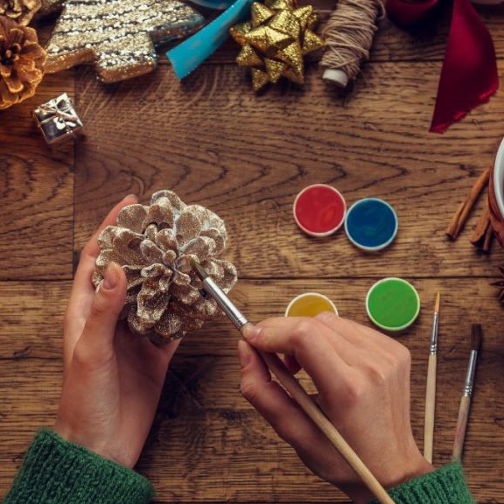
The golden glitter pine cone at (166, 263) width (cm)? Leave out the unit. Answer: 7
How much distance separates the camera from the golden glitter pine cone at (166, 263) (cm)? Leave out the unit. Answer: 62
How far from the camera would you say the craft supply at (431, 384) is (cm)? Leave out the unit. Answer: 68
